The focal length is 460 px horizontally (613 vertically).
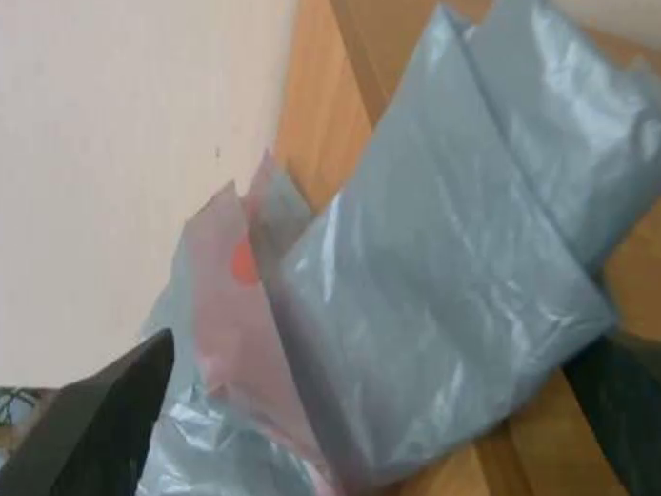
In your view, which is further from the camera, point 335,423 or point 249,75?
point 249,75

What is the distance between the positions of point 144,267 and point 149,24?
0.184 meters

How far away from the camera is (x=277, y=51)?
1.228ft

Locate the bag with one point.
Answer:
(448,254)

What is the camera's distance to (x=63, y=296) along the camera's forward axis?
45.5 cm

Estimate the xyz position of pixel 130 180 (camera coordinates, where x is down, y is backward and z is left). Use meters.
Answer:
(-0.044, -0.405, 0.175)

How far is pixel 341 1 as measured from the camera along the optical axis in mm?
285

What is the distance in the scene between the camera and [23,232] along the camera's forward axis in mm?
410

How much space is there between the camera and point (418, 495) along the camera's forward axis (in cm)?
13.9

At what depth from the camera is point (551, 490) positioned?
118 millimetres

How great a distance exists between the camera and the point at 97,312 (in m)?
0.473

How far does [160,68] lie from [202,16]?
45mm

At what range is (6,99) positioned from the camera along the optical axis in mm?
351

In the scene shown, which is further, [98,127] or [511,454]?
[98,127]

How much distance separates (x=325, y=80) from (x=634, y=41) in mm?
326

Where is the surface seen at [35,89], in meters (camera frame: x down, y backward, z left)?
(-0.090, -0.352, 0.224)

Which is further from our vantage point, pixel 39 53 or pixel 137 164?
pixel 137 164

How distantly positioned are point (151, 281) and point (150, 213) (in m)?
0.066
